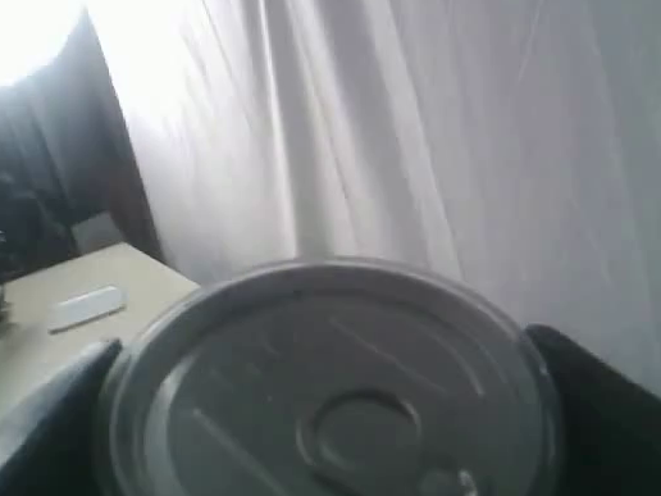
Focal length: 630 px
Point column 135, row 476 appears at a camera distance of 7.6 cm.
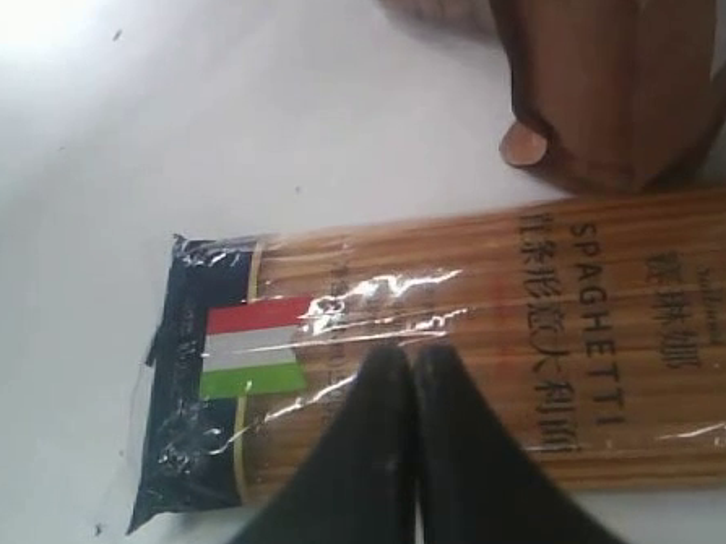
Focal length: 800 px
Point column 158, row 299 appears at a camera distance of 29.7 cm.
